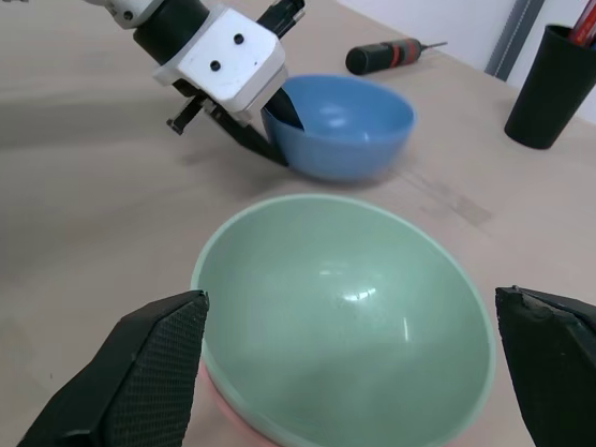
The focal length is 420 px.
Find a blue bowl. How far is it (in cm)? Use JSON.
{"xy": [358, 123], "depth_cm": 40.1}
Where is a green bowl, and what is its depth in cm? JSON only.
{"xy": [348, 345], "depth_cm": 23.9}
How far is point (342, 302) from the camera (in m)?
0.25
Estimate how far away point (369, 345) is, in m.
0.24
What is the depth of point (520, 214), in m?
0.39
